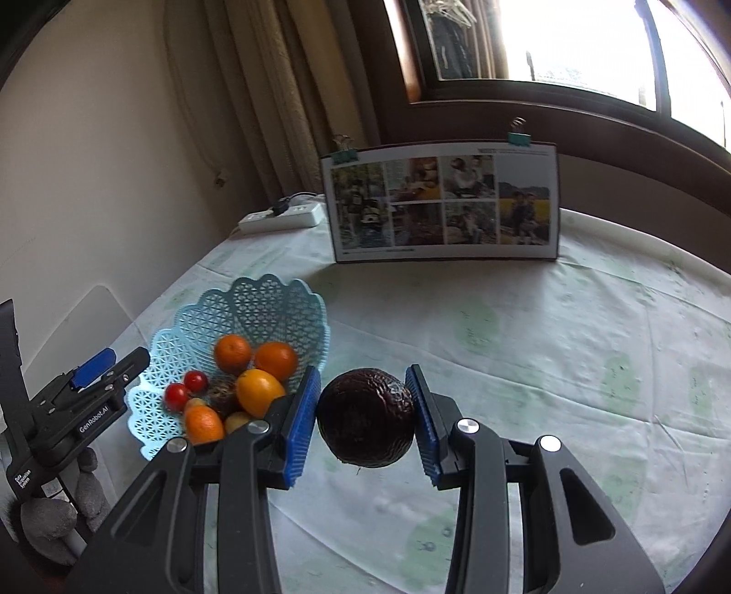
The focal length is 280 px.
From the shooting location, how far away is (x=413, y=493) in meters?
0.152

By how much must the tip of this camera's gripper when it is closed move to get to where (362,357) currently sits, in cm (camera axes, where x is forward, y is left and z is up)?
(12.2, 0.2, -1.4)

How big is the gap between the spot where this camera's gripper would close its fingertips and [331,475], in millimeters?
101

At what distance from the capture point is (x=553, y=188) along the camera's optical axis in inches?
10.01

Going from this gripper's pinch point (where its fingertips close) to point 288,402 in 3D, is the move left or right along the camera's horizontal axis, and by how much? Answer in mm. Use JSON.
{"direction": "left", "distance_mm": 27}

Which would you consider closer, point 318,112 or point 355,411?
point 355,411

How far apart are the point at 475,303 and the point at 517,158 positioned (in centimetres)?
17.6

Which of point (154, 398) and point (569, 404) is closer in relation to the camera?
point (569, 404)

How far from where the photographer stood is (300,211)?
0.489m

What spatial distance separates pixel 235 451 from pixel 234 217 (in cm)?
90.9

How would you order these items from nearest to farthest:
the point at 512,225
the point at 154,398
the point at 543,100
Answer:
the point at 154,398 → the point at 512,225 → the point at 543,100

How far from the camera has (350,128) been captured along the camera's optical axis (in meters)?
0.658

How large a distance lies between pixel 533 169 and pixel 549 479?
321 millimetres

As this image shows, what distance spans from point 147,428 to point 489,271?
1.281ft

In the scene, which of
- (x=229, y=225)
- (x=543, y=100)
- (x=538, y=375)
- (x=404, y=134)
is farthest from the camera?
(x=229, y=225)

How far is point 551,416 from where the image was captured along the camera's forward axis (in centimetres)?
16.4

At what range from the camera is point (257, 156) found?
75.3 cm

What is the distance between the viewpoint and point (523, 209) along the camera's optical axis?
27.8cm

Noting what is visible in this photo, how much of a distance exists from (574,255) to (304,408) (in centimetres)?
36.1

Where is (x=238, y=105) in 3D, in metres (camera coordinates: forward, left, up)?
(0.637, 0.378, 0.594)

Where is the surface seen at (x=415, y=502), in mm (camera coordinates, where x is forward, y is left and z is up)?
(147, -34, -131)

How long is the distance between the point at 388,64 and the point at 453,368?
2.477 ft

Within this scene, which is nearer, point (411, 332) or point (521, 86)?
point (411, 332)

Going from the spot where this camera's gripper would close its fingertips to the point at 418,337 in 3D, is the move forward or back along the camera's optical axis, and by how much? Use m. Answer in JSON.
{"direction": "forward", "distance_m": 0.125}

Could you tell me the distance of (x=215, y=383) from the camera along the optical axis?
0.831ft

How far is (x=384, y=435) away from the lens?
0.092m

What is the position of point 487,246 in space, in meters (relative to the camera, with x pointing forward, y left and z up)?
(0.311, -0.149, 0.066)
